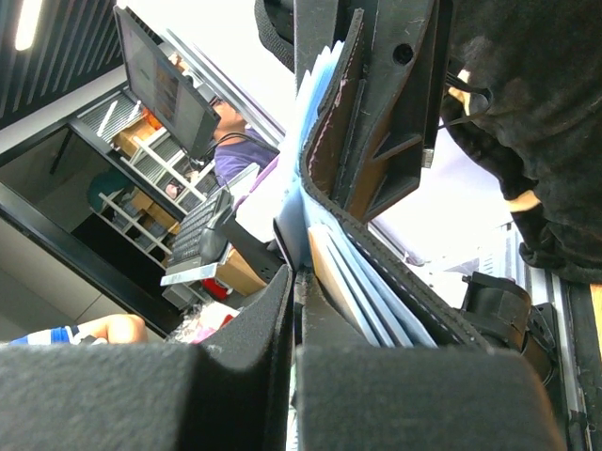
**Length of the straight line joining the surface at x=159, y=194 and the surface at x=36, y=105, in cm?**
About 139.2 centimeters

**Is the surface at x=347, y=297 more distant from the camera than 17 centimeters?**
No

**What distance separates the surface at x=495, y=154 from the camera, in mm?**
About 503 millimeters

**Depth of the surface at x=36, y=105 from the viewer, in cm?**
About 392.4 centimeters

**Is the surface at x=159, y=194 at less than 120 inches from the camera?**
No

